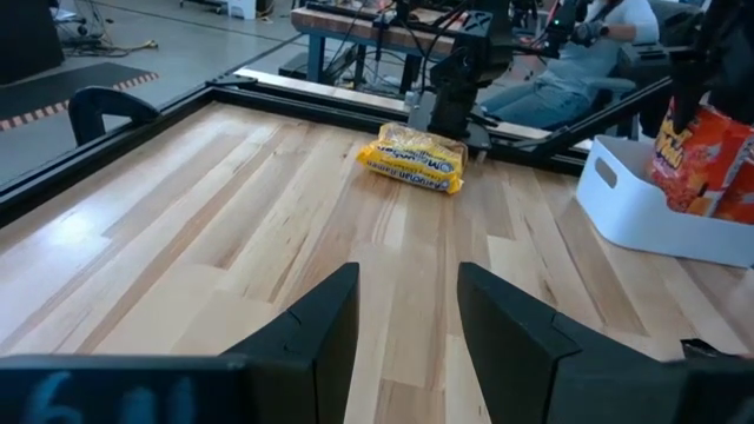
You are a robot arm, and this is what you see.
Q1. The yellow Maruchan noodle packet at (420, 158): how far in front of the fingers, along the direction the hand points, in inches? Reply in plain English.
A1. Projected onto the approach axis, the distance from the fingertips to the yellow Maruchan noodle packet at (420, 158) comes to 14.1 inches.

Q2. Am I, at my fingertips, closer than 40 inches to the orange Maruchan noodle packet at (700, 154)? Reply YES or NO.
A2. YES

Q3. Would lining up on the yellow Maruchan noodle packet at (420, 158) mean heading right? Reply YES or NO.
A3. YES

